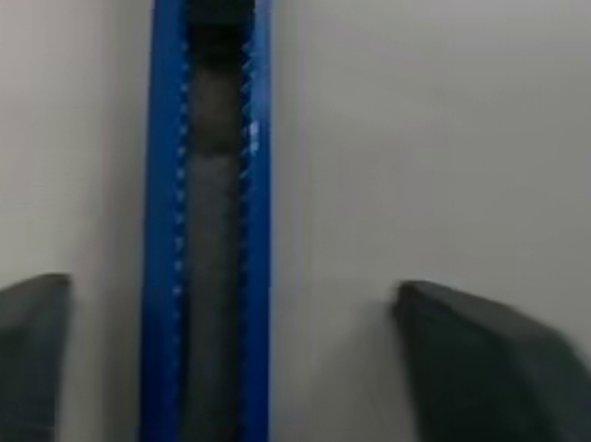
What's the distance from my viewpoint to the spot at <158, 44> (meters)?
It's 0.109 m away.

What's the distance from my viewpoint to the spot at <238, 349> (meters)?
It's 0.100 m away.

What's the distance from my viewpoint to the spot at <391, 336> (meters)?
It's 0.104 m away.

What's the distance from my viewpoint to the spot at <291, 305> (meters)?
It's 0.104 m away.

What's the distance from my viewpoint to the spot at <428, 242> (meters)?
It's 0.108 m away.

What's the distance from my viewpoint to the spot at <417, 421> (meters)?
It's 0.099 m away.

